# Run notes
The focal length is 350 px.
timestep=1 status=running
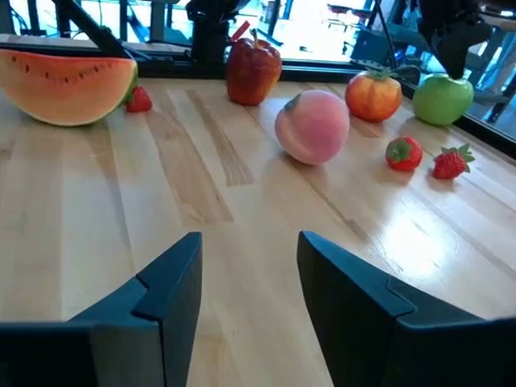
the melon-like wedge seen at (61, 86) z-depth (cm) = 33.6
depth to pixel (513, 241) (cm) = 35.5
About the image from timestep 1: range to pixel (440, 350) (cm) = 5.3
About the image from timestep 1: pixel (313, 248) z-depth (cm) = 9.8
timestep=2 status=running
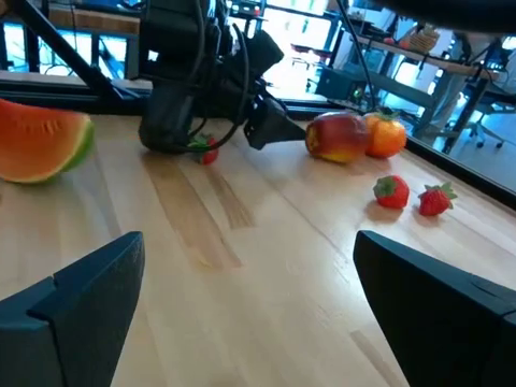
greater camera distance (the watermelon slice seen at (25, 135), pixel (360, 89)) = pixel (360, 89)
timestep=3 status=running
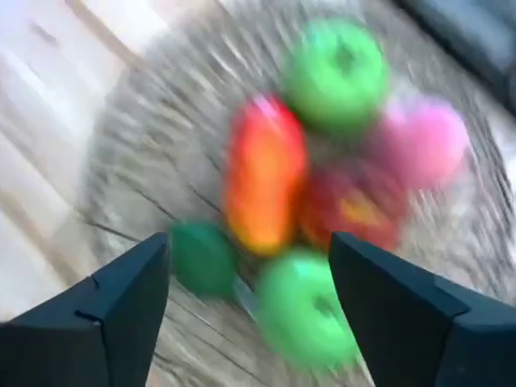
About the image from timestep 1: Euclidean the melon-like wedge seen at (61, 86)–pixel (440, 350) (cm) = 38.2
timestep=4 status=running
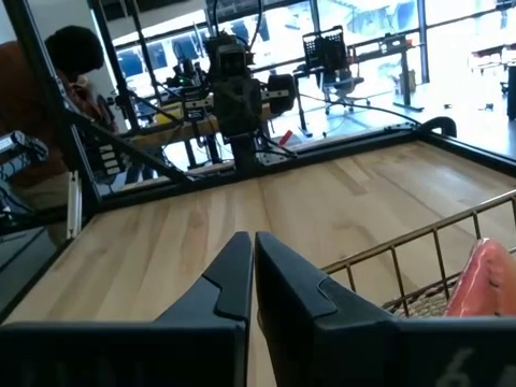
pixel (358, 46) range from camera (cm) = 339.6
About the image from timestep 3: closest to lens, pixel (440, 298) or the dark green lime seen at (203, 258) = pixel (440, 298)
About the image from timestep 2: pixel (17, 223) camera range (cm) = 26.5
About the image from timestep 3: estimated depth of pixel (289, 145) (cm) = 25.4
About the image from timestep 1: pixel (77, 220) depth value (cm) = 25.8
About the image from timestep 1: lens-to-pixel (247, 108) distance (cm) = 49.0
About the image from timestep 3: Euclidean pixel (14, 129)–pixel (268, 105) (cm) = 21.9
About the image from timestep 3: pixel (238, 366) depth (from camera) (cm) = 28.2
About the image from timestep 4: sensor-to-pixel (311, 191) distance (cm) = 59.3
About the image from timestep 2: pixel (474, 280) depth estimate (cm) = 8.0
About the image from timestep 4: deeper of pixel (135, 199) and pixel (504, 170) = pixel (135, 199)
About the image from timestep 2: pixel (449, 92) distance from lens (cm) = 332.5
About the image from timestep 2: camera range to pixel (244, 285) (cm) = 27.1
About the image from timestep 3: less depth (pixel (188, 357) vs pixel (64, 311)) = pixel (64, 311)
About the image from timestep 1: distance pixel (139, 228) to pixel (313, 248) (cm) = 19.8
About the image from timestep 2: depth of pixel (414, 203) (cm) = 47.0
